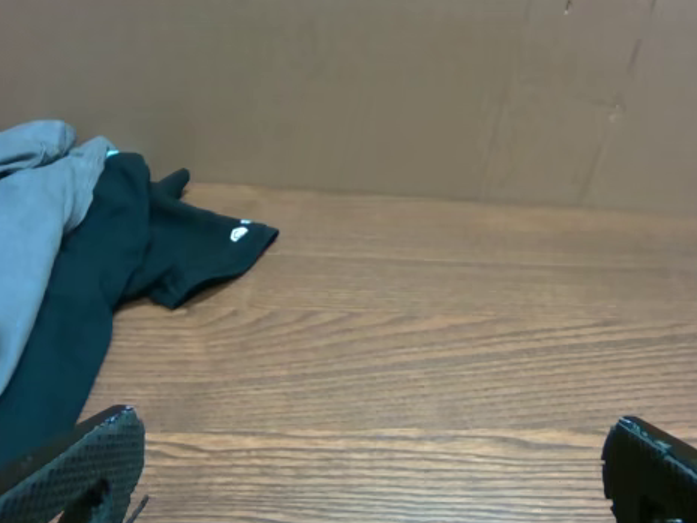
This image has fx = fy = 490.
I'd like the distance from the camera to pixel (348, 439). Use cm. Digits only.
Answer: 29.6
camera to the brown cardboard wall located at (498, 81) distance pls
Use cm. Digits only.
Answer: 54.8
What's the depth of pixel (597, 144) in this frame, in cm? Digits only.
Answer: 59.9
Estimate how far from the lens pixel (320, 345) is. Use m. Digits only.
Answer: 0.367
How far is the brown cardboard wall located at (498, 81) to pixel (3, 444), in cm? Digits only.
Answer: 54.4
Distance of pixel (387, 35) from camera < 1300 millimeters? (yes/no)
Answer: yes
